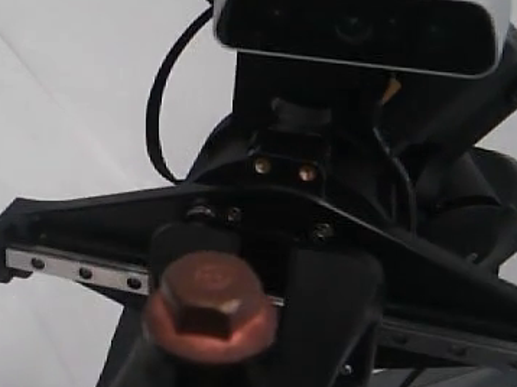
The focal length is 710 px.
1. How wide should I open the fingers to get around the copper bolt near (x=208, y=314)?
19 millimeters
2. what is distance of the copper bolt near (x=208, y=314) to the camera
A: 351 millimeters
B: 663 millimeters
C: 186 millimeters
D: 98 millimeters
D
